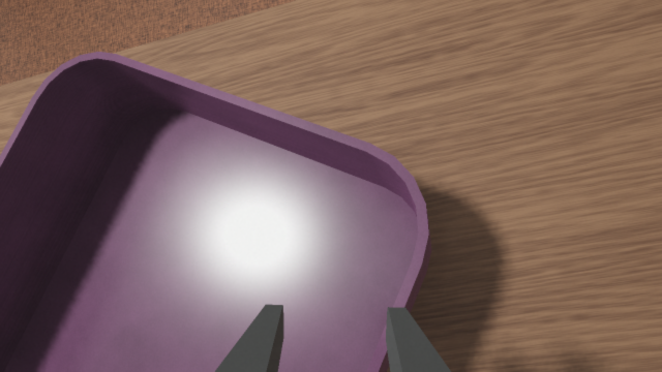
Which object, the bin at pixel [194, 228] or the point at [628, 228], has more distance to the camera?
The bin at pixel [194, 228]
From where this photo was taken, how far away is the point at [312, 152]? Use centimetres.
25.8 cm
Now find how far the bin at pixel [194, 228] is from the point at [322, 106]. Use centimetres.
11.9 cm
Based on this photo, what's the distance between the point at [627, 331] and the point at [261, 6]? Use centimetres.
122.5 cm
Looking at this photo, is the point at [261, 6] or the point at [322, 106] farther from where the picture was taken?
The point at [261, 6]
Calculate the distance from the point at [107, 23] to the point at [628, 228]. Use centimetres.
151.7 cm
